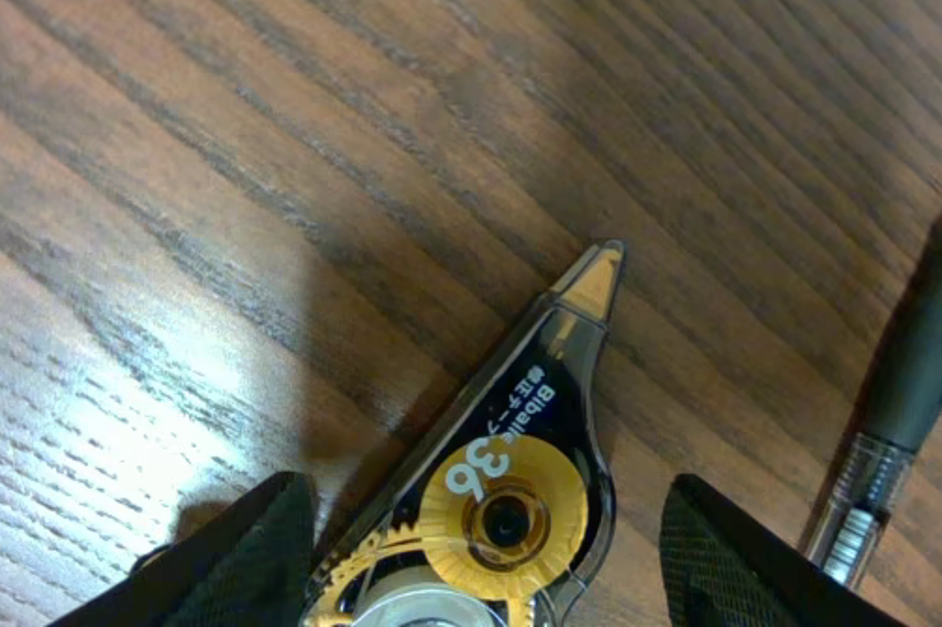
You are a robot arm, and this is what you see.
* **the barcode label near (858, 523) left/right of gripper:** right
